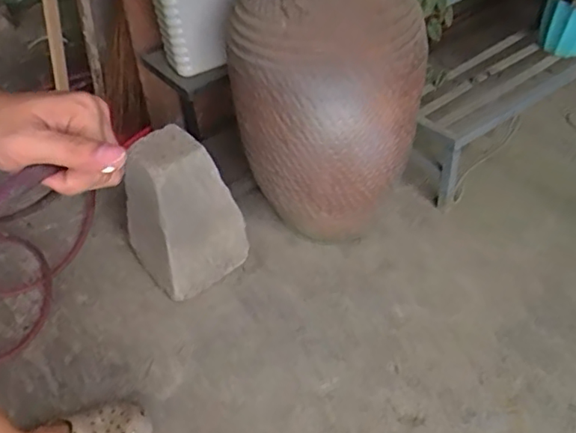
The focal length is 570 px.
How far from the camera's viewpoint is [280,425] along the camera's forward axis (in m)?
1.01

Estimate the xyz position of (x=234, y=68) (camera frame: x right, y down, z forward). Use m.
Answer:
(-0.094, -0.260, 1.006)

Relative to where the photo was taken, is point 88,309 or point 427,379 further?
point 88,309

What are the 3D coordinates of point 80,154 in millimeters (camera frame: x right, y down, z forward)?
(-127, -38, 349)

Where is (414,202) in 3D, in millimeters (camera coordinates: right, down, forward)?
(307, -33, 1383)

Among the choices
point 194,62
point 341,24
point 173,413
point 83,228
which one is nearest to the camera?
point 341,24

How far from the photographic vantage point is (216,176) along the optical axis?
43.78 inches

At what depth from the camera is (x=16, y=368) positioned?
1118mm

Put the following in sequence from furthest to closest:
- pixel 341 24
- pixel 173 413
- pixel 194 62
1. pixel 194 62
2. pixel 173 413
3. pixel 341 24

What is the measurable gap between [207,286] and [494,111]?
864 mm

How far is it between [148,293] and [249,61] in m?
0.55

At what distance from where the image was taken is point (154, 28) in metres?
1.23

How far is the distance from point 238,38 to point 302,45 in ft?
0.41

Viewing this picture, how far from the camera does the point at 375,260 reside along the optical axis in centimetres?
124.5

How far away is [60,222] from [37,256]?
0.10 metres

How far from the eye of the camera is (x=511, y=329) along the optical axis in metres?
1.12

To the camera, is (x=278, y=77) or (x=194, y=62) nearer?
(x=278, y=77)

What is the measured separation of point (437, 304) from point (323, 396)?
30.5cm

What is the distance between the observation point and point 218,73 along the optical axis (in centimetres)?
116.6

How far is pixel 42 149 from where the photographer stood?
35.0 cm

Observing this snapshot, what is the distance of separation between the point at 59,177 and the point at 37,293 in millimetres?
979

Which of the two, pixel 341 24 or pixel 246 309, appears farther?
pixel 246 309

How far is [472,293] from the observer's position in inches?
46.29
